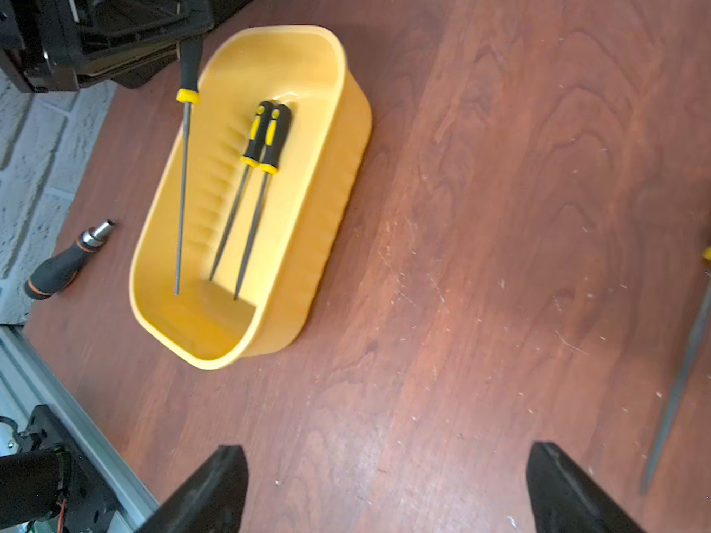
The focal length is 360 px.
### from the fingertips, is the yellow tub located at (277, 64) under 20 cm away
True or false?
False.

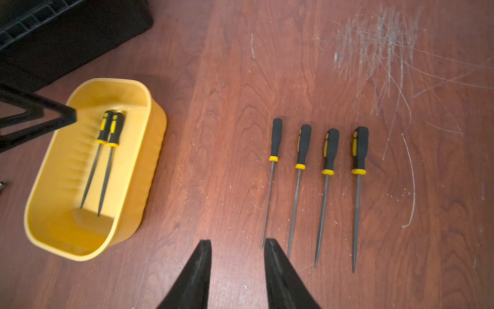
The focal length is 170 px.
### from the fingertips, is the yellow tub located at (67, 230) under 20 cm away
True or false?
False.

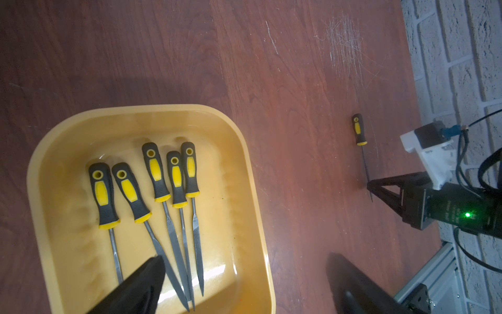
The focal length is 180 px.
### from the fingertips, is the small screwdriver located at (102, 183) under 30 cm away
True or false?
True.

